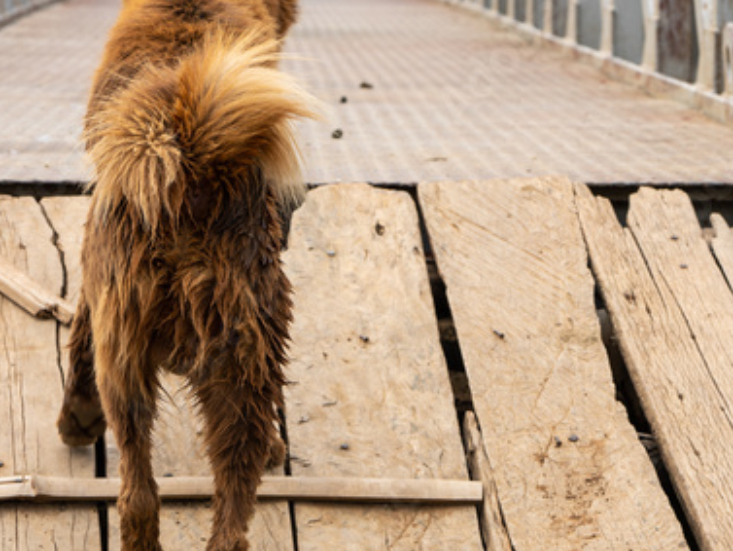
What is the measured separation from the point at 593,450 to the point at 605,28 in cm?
487

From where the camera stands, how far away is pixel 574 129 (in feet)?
18.3

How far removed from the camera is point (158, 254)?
2.75 m

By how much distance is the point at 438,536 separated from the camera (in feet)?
10.7

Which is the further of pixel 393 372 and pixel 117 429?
pixel 393 372

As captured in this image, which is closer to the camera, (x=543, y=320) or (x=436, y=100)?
(x=543, y=320)

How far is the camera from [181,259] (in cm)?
275

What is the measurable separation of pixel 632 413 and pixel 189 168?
1.45 meters

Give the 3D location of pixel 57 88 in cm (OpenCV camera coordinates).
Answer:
(-127, -77, 706)

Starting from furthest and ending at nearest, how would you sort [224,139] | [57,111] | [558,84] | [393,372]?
1. [558,84]
2. [57,111]
3. [393,372]
4. [224,139]

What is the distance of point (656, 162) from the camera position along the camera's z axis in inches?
182

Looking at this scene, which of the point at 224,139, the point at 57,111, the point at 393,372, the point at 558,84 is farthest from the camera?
the point at 558,84

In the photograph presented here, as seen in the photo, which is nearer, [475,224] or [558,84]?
[475,224]

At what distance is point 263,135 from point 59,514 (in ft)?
3.21

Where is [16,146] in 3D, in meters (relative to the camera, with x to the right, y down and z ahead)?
(-0.99, -0.36, 4.88)

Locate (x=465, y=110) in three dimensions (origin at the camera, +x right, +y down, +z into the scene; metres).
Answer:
(0.36, -0.60, 6.24)

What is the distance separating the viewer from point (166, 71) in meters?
2.98

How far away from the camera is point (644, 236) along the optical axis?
4043mm

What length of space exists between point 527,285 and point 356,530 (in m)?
0.87

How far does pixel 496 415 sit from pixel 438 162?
1.25 meters

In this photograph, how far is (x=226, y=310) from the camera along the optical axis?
2.73 metres

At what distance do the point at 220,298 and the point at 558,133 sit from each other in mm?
2918

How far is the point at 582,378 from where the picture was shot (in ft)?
12.0
